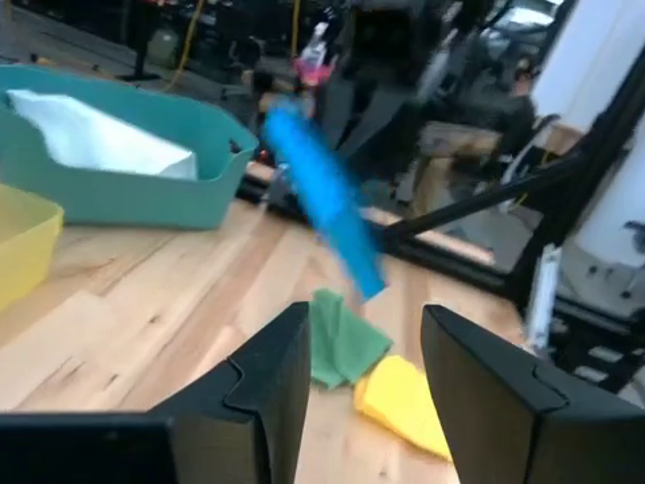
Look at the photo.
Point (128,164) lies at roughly 54 cm from the camera.
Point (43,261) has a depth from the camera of 40 cm.
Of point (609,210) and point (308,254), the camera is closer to point (308,254).
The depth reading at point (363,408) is 39 cm.
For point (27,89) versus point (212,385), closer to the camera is point (212,385).
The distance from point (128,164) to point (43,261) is 18 cm.
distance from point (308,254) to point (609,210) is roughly 467 cm
